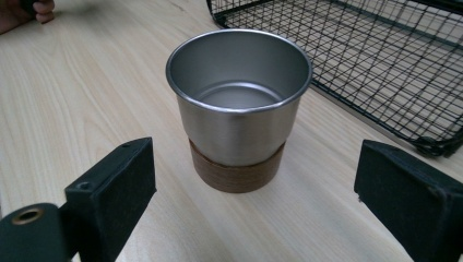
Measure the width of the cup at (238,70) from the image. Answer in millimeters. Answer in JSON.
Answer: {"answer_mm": 69}
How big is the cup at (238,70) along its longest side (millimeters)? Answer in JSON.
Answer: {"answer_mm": 105}
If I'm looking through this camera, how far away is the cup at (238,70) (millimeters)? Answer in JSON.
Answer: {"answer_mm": 176}
